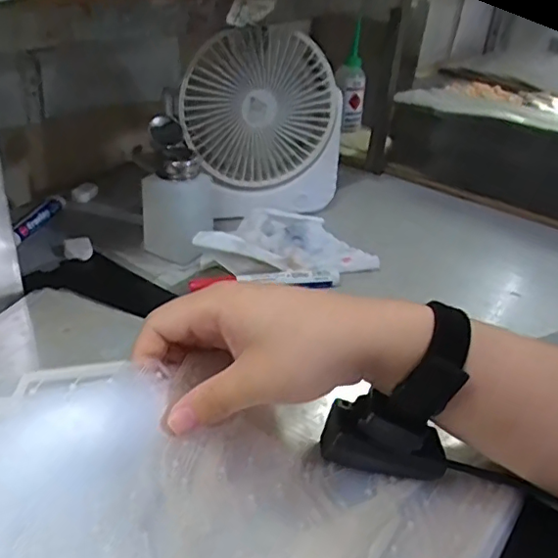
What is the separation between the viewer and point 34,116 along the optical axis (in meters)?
0.65

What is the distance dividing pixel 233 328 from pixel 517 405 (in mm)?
155

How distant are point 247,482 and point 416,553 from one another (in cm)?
9.7

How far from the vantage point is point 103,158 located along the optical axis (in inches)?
30.19

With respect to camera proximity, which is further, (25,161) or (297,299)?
(25,161)

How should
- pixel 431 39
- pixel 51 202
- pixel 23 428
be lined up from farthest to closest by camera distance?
1. pixel 431 39
2. pixel 51 202
3. pixel 23 428

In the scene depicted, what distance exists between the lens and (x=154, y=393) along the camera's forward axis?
30.5cm

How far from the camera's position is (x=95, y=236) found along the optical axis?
0.61 m

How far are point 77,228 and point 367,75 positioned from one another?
1.740 ft

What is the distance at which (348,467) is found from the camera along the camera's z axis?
1.108 feet

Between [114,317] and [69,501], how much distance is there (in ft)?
0.70

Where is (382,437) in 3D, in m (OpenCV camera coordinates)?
(0.058, 0.088, 0.319)

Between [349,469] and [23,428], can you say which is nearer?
[23,428]

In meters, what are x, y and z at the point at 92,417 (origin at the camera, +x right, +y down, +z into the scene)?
(-0.092, 0.068, 0.280)

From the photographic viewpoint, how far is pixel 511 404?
0.987 feet

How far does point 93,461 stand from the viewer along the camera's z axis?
0.27m

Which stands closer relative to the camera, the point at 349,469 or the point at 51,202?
the point at 349,469

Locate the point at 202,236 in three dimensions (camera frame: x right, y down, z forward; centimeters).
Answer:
(-7.2, -4.0, 53.0)

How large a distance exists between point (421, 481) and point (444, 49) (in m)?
1.34

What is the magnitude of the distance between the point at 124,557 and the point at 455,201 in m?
0.65

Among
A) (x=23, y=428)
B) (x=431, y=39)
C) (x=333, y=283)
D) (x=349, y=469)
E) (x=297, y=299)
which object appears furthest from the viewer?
(x=431, y=39)

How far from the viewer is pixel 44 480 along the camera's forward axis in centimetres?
25.2

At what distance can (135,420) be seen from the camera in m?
0.29
